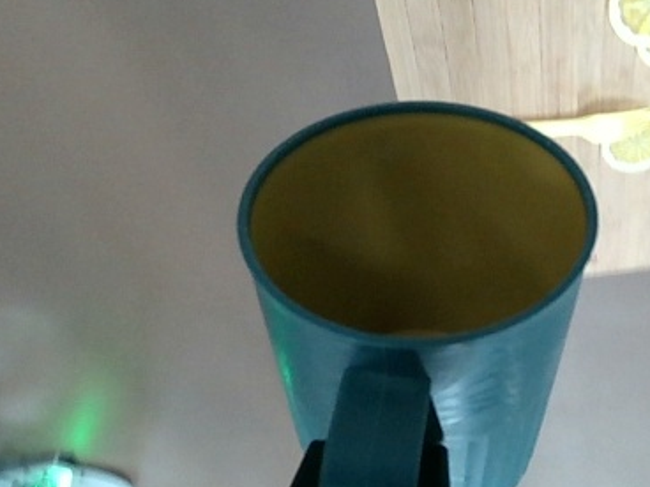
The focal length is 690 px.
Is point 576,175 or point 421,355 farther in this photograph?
point 576,175

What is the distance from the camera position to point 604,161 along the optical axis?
0.541 m

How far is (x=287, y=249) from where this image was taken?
0.175 meters

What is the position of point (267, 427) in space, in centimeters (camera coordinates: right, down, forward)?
(-7.6, 25.1, 94.8)

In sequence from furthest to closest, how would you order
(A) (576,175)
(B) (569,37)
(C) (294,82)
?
(C) (294,82)
(B) (569,37)
(A) (576,175)

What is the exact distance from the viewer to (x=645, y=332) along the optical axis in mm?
727

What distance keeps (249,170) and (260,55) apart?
11.5cm

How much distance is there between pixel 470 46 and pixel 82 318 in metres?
0.519

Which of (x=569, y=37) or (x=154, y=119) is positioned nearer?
(x=569, y=37)

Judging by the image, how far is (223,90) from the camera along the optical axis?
54.2 cm

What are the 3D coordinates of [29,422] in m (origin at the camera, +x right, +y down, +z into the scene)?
(-0.389, 0.239, 0.966)

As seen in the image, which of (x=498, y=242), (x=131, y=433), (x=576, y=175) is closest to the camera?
(x=576, y=175)

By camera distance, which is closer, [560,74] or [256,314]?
[560,74]

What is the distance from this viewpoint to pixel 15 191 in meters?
0.639

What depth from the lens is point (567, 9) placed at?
0.446 metres

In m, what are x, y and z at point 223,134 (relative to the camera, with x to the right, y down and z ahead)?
(-0.081, -0.089, 0.575)

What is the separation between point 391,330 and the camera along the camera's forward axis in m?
0.205

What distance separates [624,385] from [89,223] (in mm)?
637

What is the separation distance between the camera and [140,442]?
994 millimetres

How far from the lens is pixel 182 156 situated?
0.594 meters

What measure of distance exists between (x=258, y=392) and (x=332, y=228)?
723mm

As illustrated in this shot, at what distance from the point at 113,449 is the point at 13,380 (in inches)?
7.69

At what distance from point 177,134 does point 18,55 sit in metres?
0.123
